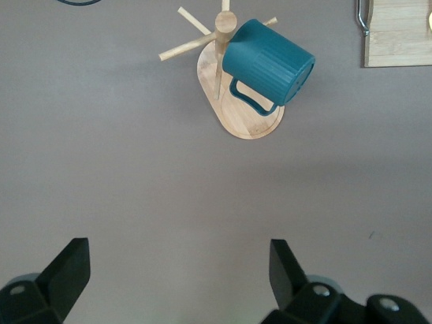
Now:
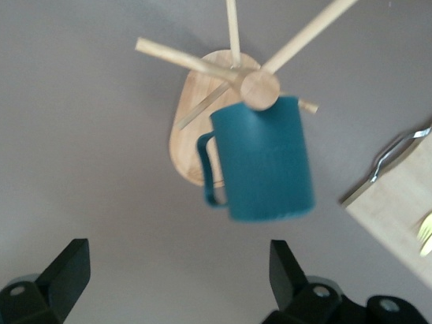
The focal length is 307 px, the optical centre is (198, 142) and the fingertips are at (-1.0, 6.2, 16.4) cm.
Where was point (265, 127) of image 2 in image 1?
[250, 42]
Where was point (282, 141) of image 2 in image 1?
[264, 41]
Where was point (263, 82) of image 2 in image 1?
[224, 16]
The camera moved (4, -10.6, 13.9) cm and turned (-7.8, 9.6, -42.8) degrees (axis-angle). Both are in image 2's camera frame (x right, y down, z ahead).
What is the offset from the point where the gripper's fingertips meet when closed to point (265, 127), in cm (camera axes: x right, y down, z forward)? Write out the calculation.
Same point in image 1: (250, 42)
Lens distortion: small
With the camera's turn undone = (250, 42) rotated by (7.8, -9.6, 42.8) degrees = (273, 47)
Disparity in y = 47 - 127 = -80 px
Pixels from centre = 47 - 142 = -95 px
Depth = (focal length · move down - pixels from centre · move ahead) / disparity = (307 · (-10.6) - (-95) · 13.9) / (-80) = (-3254.2 - (-1320.5)) / (-80) = -1933.7 / (-80) = 24.2 cm
Right of the camera = (x - centre x) · depth / focal length = (265 - 198) · 24.2 / 307 = 5.3 cm
Down from the camera = (y - centre y) · depth / focal length = (127 - 142) · 24.2 / 307 = -1.2 cm
Offset = (right, down, depth) - fingertips = (5.3, -1.2, 24.2) - (-1.0, 6.2, 16.4) = (6.3, -7.4, 7.8) cm
Between the fingers? no
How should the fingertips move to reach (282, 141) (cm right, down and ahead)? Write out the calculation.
Same point in image 1: (264, 41)
Lens distortion: small
With the camera's turn undone = (264, 41) rotated by (7.8, -9.6, 42.8) degrees = (283, 56)
Disparity in y = 56 - 141 = -85 px
Pixels from centre = 56 - 142 = -86 px
Depth = (focal length · move down - pixels from centre · move ahead) / disparity = (307 · (-10.6) - (-86) · 13.9) / (-85) = (-3254.2 - (-1195.4)) / (-85) = -2058.8 / (-85) = 24.2 cm
Right of the camera = (x - centre x) · depth / focal length = (282 - 198) · 24.2 / 307 = 6.6 cm
Down from the camera = (y - centre y) · depth / focal length = (141 - 142) · 24.2 / 307 = -0.1 cm
Offset = (right, down, depth) - fingertips = (6.6, -0.1, 24.2) - (-1.0, 6.2, 16.4) = (7.6, -6.3, 7.8) cm
Between the fingers? no
